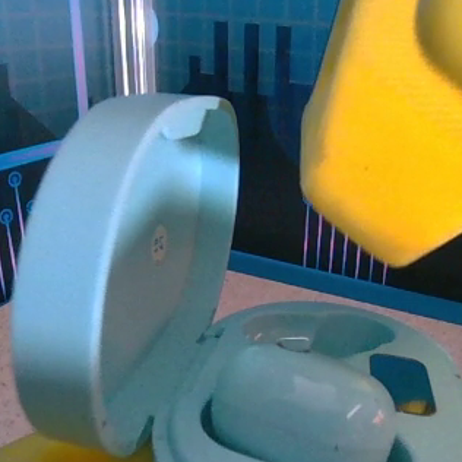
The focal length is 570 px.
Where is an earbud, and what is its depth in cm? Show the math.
Position in the image: (298, 411)
Opposite edges: (219, 375), (389, 451)
Span in the image = √((389 - 219)² + (451 - 375)²) = 186 px
Real span ≈ 2.0 cm
Distance = focal length × real span / span in the image = 570 × 2.0 / 186 = 6.1 cm
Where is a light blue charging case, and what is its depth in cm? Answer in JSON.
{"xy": [123, 353], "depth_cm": 6.7}
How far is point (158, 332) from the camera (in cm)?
8.1
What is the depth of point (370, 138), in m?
0.067
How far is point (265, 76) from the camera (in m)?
0.703
